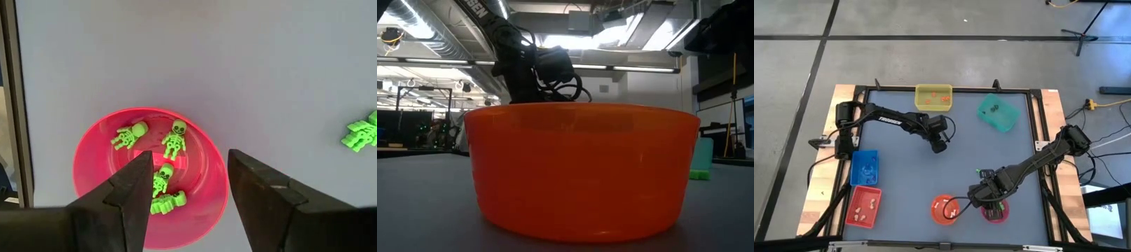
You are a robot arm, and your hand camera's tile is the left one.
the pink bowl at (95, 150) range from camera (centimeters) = 19.1
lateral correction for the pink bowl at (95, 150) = left
